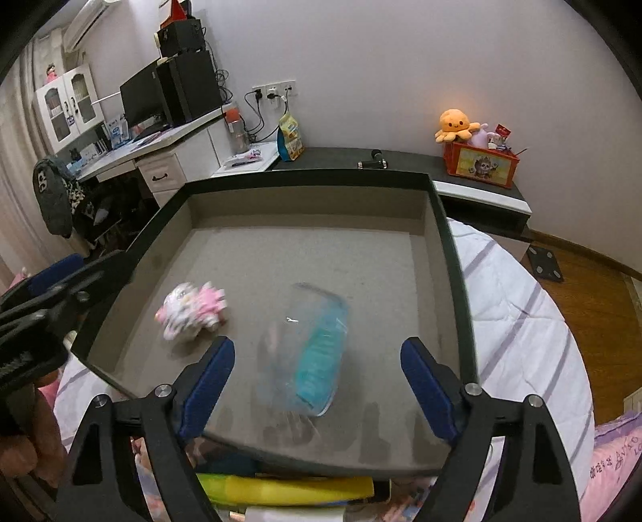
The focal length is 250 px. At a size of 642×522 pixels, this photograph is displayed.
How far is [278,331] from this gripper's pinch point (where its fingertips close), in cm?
5.5

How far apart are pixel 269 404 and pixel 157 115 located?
1754 mm

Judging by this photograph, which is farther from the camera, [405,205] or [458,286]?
[405,205]

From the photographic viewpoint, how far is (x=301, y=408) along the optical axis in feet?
0.452

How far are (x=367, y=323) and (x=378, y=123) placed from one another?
1153mm

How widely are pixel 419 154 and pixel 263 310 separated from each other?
3.885ft

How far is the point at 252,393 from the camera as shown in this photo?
0.488 feet

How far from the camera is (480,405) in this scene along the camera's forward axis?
58mm

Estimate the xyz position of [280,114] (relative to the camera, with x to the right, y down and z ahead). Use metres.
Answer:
(-0.183, -0.828, 1.072)

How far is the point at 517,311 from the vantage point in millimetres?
156

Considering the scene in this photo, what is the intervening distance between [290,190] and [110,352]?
0.242 meters

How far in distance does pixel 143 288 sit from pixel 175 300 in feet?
0.290

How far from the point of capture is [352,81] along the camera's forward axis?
87.0cm

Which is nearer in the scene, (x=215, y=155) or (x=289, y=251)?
(x=289, y=251)

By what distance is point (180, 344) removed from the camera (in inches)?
6.97

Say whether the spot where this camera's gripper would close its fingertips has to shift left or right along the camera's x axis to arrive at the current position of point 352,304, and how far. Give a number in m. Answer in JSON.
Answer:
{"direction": "right", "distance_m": 0.026}

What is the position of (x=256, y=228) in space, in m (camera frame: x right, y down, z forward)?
(-0.065, -0.051, 0.262)

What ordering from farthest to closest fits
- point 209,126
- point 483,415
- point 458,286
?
point 209,126
point 458,286
point 483,415

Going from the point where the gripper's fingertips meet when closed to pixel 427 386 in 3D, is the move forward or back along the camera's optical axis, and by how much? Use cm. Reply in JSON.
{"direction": "back", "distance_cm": 5.0}

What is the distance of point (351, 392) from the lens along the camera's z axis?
0.143 metres

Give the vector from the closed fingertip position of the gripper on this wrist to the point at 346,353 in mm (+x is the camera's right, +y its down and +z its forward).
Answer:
(19, 16, 32)

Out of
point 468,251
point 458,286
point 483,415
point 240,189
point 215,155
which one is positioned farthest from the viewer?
point 215,155

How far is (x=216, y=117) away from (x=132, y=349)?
4.072 ft

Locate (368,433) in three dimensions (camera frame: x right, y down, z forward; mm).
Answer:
(32, 95, 124)

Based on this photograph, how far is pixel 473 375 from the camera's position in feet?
0.294

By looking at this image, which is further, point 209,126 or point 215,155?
point 215,155

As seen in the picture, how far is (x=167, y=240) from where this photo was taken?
24.0cm
